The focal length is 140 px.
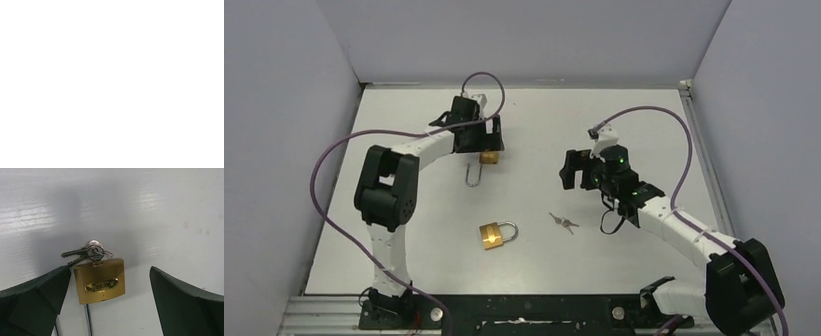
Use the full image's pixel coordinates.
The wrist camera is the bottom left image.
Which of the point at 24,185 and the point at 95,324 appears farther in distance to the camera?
the point at 95,324

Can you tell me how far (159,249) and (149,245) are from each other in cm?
1.7

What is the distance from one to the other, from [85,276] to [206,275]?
8.03 inches

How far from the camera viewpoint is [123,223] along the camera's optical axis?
159mm

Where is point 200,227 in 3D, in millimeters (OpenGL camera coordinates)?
(127, 37, -197)

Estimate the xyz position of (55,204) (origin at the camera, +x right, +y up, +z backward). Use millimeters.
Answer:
(-57, 47, -132)

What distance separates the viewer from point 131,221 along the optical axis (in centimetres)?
16.1

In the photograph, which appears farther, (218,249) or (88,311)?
(218,249)

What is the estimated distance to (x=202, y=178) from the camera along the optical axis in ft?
0.574

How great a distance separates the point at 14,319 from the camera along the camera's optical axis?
0.070 m

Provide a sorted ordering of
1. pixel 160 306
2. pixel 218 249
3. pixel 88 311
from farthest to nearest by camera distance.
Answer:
pixel 218 249 > pixel 88 311 > pixel 160 306

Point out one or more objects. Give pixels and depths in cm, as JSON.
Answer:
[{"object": "brass padlock", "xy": [100, 285], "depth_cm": 15.3}, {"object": "key", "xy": [94, 252], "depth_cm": 14.9}]

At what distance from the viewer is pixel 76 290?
16.4cm

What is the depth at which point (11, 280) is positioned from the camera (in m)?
0.139

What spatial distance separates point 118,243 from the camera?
6.45 inches

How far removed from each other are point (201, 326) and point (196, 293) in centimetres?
1.7

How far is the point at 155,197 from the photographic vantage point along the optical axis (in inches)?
6.37
